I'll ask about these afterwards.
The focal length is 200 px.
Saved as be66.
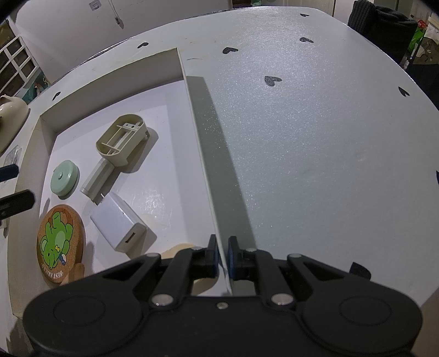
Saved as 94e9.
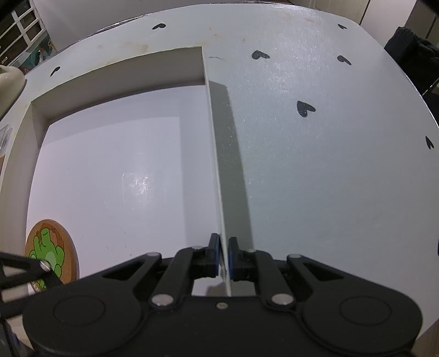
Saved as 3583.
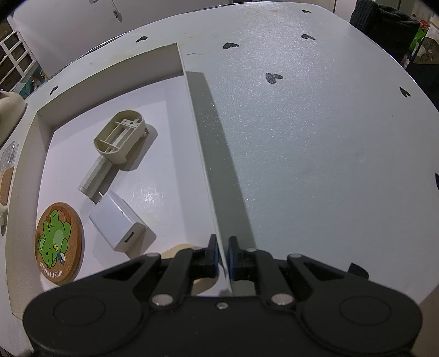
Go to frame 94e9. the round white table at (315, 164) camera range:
19 centimetres
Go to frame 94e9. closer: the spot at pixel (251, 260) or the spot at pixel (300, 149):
The spot at pixel (251, 260)
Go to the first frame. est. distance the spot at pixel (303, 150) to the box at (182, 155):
12 centimetres
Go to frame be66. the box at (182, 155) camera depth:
21 centimetres
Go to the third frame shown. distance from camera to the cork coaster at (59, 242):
17 centimetres
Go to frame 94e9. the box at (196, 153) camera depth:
19 centimetres
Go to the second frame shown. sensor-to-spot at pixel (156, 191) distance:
18 centimetres
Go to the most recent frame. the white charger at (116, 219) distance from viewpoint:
16 centimetres
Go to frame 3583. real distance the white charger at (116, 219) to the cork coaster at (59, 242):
10 centimetres
